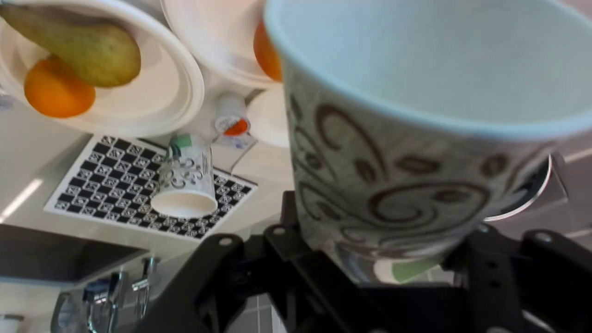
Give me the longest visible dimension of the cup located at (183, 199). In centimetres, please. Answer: 13.1 centimetres end to end.
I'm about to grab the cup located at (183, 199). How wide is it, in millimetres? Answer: Close to 75 millimetres.
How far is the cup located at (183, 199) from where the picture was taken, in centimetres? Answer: That's 50.8 centimetres.
